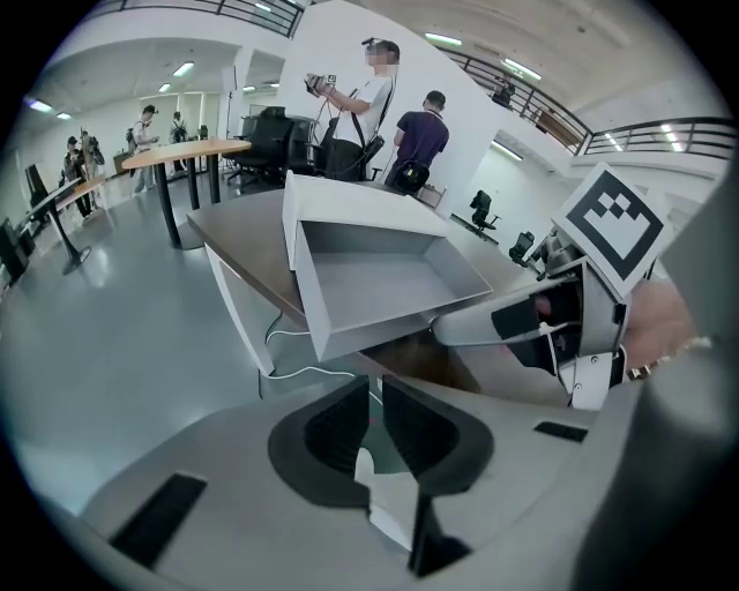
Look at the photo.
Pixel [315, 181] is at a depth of 8.8 in.
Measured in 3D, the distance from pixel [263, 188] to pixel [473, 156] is 121.3 in.
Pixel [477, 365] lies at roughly 8.0 in from the camera.
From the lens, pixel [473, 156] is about 75.6 in away.
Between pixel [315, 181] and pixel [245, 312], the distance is 15.2 in.
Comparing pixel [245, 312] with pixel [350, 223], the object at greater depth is pixel [245, 312].
